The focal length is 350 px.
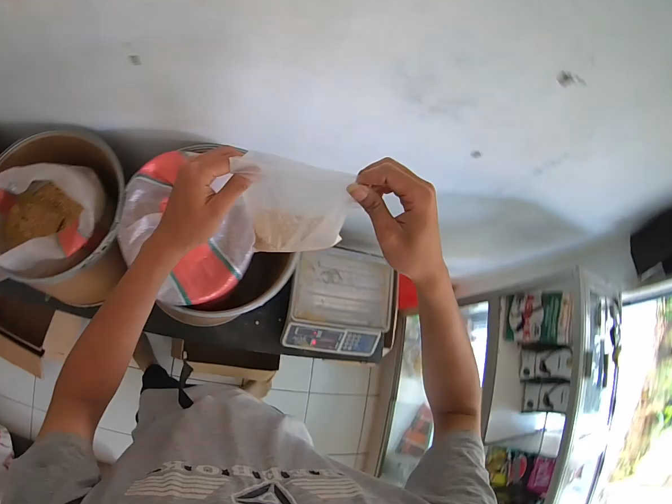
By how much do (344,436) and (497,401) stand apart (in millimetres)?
837

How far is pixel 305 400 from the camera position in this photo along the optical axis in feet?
4.768

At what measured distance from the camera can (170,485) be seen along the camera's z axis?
0.679 ft

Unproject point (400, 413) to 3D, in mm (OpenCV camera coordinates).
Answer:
(321, 714, 1442)

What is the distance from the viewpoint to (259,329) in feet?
3.537

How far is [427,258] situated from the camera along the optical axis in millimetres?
325

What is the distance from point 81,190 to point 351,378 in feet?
4.589

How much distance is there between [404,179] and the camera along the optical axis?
0.307 metres

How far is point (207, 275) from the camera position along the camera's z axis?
617mm

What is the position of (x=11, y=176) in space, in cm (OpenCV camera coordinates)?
(-66.0, -16.2, 47.6)

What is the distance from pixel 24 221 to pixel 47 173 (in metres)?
0.221

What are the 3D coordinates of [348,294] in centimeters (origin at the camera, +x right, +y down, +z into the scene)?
(4.0, 13.1, 108.3)

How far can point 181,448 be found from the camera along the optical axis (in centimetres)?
28.3

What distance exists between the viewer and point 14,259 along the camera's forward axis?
458mm

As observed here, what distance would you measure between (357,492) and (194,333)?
2.862 ft

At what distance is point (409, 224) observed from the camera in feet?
1.040
